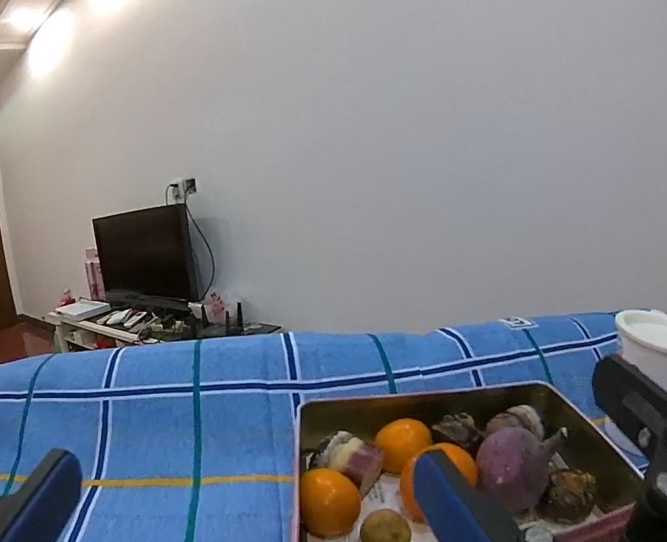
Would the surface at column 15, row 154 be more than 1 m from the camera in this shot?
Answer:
yes
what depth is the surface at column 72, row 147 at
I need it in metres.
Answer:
2.27
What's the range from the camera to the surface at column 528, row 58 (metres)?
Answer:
1.00
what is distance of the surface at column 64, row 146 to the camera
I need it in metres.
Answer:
2.33
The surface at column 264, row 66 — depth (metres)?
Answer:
1.46
